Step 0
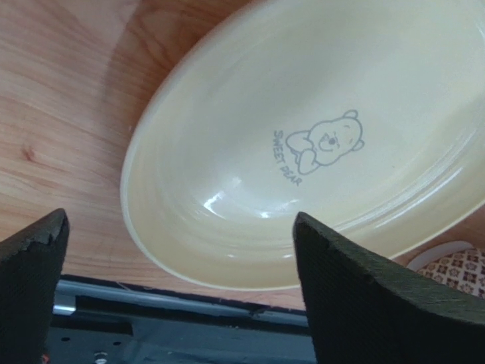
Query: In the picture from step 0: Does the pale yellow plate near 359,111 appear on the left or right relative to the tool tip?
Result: Right
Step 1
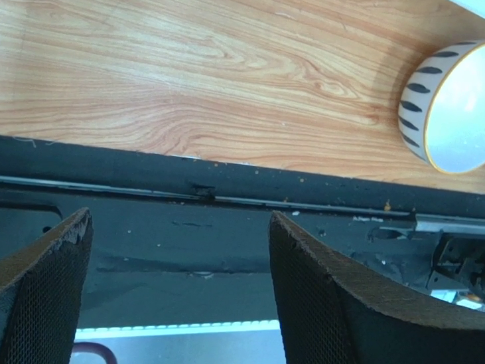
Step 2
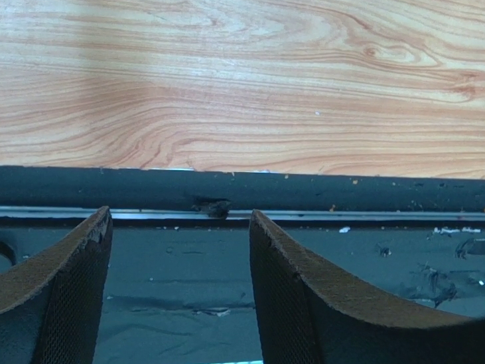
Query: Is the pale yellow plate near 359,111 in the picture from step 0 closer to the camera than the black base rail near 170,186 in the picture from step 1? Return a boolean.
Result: True
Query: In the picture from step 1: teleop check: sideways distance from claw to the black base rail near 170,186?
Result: Left by 0.9 centimetres
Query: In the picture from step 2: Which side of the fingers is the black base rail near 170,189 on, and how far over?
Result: Left by 0.7 centimetres
